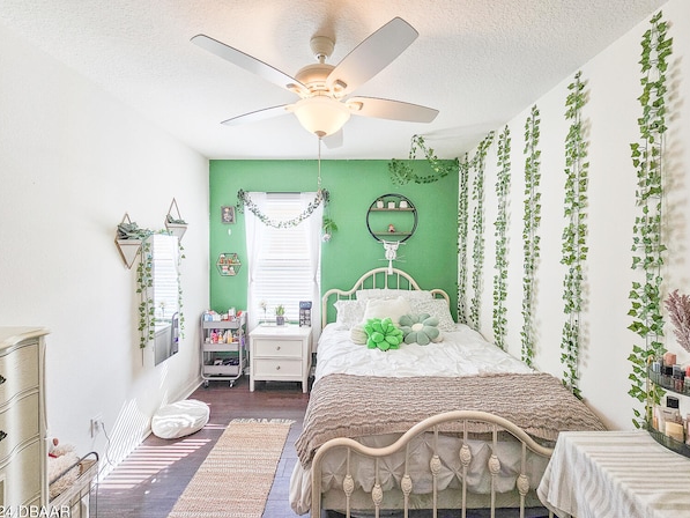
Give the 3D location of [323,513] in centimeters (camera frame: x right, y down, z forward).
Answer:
(-13, 145, 220)

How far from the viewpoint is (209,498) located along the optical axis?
2.27 metres

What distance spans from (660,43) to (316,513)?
2.54 meters

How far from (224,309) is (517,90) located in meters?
3.59

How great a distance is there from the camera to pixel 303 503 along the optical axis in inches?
71.8

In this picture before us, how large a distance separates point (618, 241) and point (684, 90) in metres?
0.68

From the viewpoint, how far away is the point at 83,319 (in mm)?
2263

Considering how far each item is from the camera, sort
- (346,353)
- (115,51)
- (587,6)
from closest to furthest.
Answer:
(587,6) → (115,51) → (346,353)

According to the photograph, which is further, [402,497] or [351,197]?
[351,197]

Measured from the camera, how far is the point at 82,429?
225 centimetres

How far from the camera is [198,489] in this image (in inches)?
92.6

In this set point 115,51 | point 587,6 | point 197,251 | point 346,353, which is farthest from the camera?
point 197,251

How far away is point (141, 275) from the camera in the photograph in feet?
9.62

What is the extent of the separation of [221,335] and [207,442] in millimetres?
1370

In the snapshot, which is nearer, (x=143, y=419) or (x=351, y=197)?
(x=143, y=419)

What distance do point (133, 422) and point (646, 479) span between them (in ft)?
9.95

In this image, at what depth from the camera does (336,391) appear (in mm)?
2134

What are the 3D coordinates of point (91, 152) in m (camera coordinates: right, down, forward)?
(-1.56, -0.66, 2.34)

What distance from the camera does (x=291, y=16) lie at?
168cm

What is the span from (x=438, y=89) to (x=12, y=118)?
90.8 inches

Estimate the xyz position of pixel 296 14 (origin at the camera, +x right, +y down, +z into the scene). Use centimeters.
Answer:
(-21, -106, 167)

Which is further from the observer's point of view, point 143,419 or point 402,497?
point 143,419

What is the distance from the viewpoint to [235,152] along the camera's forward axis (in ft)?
13.3
